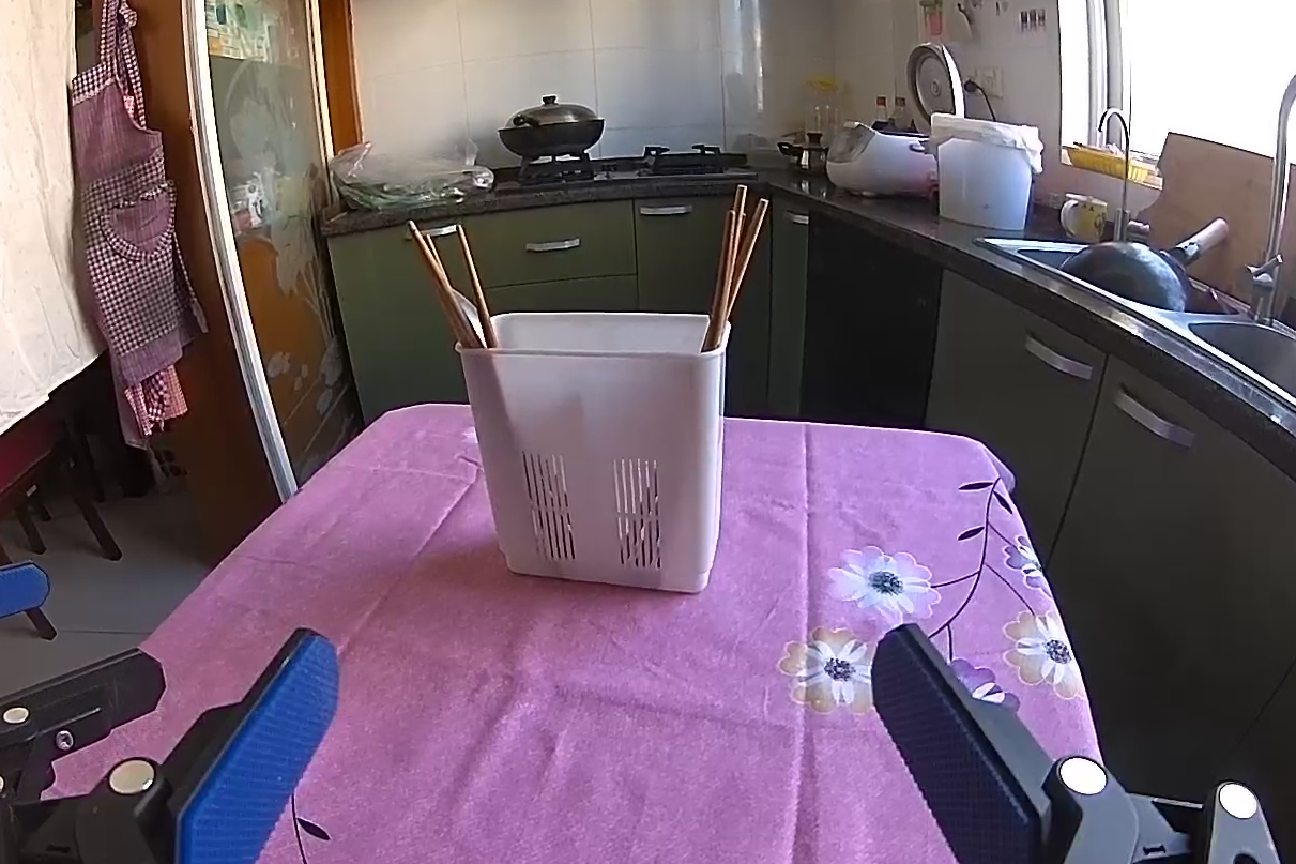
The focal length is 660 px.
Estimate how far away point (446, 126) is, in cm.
202.1
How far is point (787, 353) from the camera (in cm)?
180.6
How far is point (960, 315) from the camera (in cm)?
92.5
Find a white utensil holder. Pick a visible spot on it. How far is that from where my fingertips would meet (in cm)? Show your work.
Where the fingertips would meet: at (602, 639), depth ≈ 12.9 cm
White utensil holder: at (593, 410), depth ≈ 34.3 cm
Ahead = object depth - fingertip depth = 34.3 - 12.9 = 21.4 cm
Right of the fingertips ≈ -0.3 cm
Down from the fingertips ≈ -6.1 cm
Total distance = √(ahead² + right² + down²) = √(21.4² + (-0.3)² + (-6.1)²) = 22.3 cm
